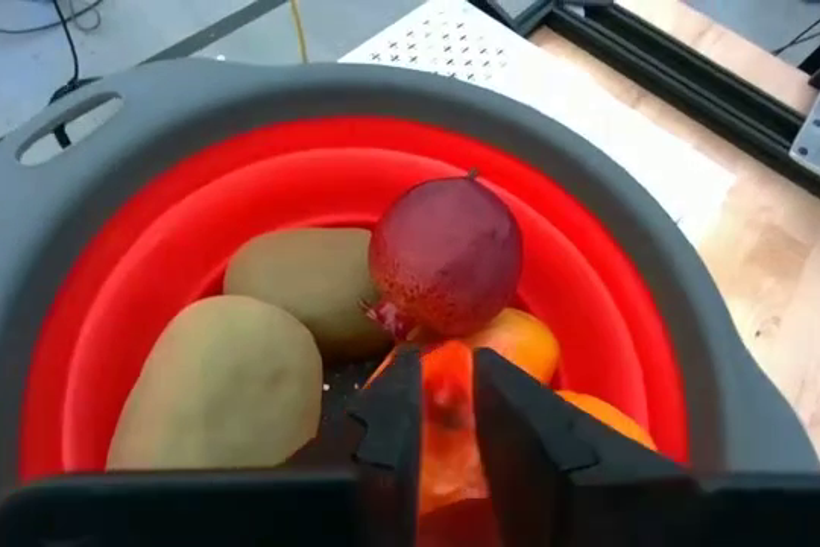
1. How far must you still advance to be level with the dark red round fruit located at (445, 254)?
3.3 centimetres.
